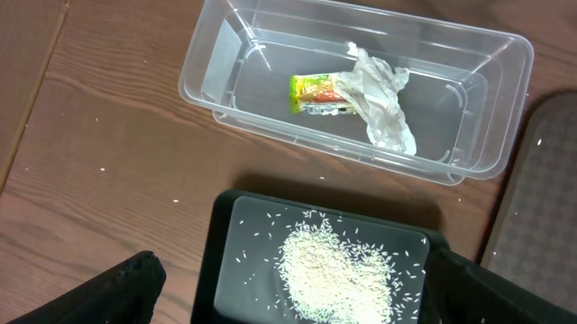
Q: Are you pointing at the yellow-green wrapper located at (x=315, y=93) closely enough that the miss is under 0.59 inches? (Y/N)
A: N
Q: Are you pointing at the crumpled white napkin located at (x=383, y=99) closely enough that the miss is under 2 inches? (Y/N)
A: N
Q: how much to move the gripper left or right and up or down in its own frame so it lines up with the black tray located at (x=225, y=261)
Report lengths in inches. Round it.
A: 3 inches to the left, 8 inches down
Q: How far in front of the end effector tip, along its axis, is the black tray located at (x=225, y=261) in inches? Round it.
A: 9 inches
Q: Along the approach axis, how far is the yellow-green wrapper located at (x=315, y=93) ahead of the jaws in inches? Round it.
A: 11 inches
